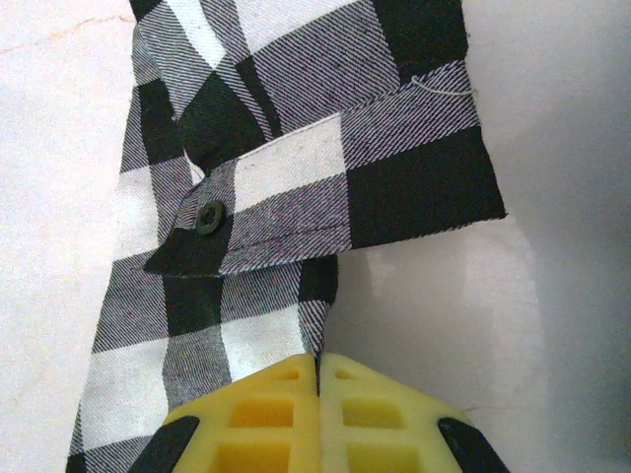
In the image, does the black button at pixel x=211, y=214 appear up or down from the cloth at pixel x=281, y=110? down
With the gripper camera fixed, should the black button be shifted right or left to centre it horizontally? right
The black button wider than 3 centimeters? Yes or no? no
